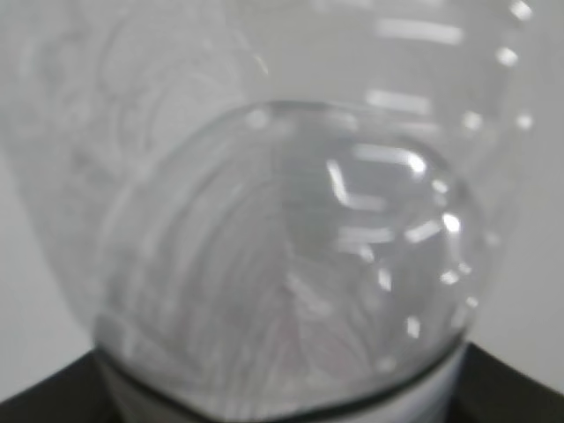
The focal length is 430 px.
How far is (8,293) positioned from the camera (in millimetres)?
242

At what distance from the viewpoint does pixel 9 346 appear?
23.6 centimetres
